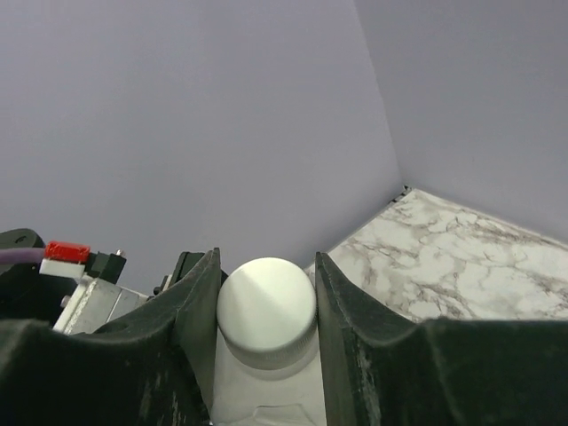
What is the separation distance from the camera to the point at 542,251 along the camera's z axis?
0.612 metres

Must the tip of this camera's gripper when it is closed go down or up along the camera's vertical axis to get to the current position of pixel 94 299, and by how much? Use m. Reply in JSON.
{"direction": "down", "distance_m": 0.019}

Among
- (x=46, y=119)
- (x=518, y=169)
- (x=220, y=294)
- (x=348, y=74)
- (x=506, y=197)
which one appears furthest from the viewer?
(x=348, y=74)

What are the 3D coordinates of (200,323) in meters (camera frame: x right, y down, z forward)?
(-0.023, 0.029, 0.093)

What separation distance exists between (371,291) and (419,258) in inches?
4.75

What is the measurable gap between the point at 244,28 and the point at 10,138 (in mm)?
399

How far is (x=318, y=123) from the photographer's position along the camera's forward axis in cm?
73.1

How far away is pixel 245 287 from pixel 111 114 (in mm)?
527

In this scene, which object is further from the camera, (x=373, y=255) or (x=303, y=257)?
(x=303, y=257)

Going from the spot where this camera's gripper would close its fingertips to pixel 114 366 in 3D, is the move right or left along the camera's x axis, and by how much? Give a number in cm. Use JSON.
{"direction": "left", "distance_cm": 1.9}

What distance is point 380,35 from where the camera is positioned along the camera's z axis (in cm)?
68.6

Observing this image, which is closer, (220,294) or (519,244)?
(220,294)

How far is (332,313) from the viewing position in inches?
3.34

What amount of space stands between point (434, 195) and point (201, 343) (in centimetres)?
83.3

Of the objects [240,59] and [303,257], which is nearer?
[240,59]

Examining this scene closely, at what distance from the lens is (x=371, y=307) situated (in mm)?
86

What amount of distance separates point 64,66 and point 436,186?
2.499ft

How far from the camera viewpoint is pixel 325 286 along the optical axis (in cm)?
10.3

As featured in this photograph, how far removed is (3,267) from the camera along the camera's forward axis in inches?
7.40

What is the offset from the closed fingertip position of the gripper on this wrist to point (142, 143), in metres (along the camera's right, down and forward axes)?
(-0.235, -0.140, 0.430)

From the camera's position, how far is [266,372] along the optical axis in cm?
12.4

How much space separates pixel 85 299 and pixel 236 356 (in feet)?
0.267

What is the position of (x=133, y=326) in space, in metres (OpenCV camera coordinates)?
(-0.034, 0.024, 0.076)

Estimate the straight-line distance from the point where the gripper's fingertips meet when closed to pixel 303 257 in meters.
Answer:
0.698

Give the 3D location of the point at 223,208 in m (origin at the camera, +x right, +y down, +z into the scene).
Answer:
(-0.126, -0.015, 0.692)

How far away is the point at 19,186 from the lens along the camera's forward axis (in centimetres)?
51.7

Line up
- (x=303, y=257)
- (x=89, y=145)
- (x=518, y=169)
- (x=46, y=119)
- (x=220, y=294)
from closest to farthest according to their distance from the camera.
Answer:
(x=220, y=294), (x=46, y=119), (x=89, y=145), (x=518, y=169), (x=303, y=257)
